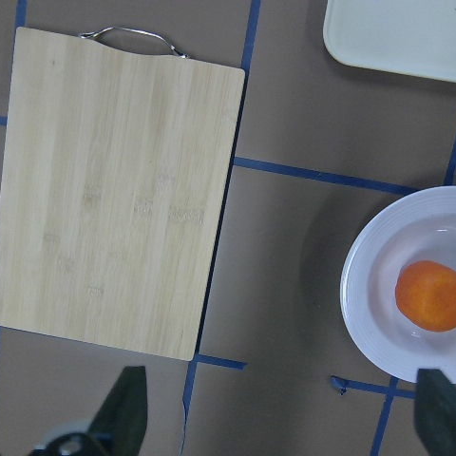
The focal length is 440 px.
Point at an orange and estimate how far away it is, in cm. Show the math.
Pixel: (433, 294)
Opposite edges: (419, 326), (448, 268)
Span in pixels = sqrt((448 - 419)^2 + (326 - 268)^2) = 65 px
Physical span: about 6.7 cm
Distance = focal length * physical span / span in pixels = 440 * 6.7 / 65 = 45.4 cm
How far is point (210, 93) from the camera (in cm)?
46.8
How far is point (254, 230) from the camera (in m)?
0.500
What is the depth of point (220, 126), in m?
0.474
